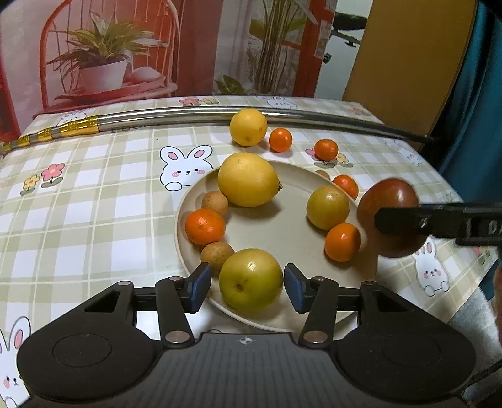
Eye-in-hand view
Query: Rejecting the object shown higher in the frame, which of the yellow-green round fruit at (251, 274) or the large lemon at (248, 180) would be chosen?
Result: the yellow-green round fruit
Query: Suppose a sound pulse were emitted from the camera. Which would it hit later, the yellow-green round fruit at (251, 274) or the large lemon at (248, 180)?
Result: the large lemon
Query: If the picture loses rows of pixels from its bottom, does the yellow-green round fruit at (251, 274) outlast the large lemon at (248, 180)?
Result: no
